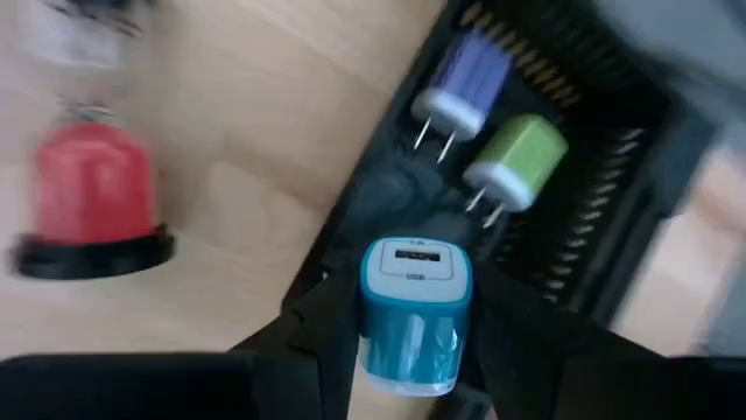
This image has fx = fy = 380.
Work out the camera-relative left/right, up/down and forward/back move that takes the purple block seen at (463, 81) to the spot where the teal-blue charger block seen at (415, 306) is. Report lengths in centimetres. Positive means right and down and forward. Answer in JSON.
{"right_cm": -2.8, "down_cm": 7.6, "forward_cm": -7.6}
Against the teal-blue charger block seen at (415, 306) as a reference, what is the depth of the green block seen at (520, 158) relative to the camera? Answer farther or closer. Answer in JSON.
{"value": "farther"}
Does the teal-blue charger block seen at (415, 306) measure over 4.8 centimetres across? Answer in JSON.
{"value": false}
Which way in the image, up or down, should the robot move the purple block seen at (463, 81) to put it at the green block seen at (520, 158)? Answer in JSON.
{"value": "down"}
